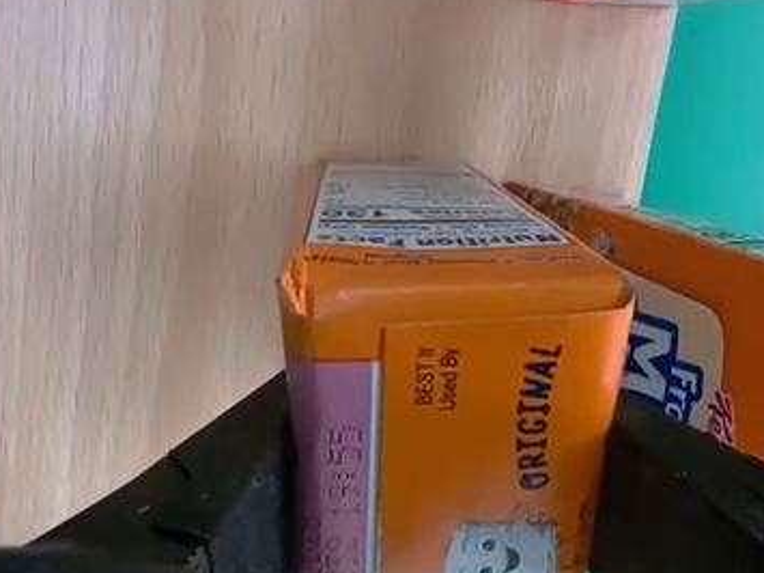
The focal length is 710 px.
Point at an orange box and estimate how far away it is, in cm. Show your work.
Location: (457, 313)
Opposite edges: (293, 421), (610, 421)
Span in the image = 610 - 293 = 317 px
Real span ~ 3.8 cm
Depth = focal length * real span / span in the image = 710 * 3.8 / 317 = 8.5 cm
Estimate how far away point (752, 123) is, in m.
0.275
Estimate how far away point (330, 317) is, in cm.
7.9
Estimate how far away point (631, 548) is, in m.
0.082
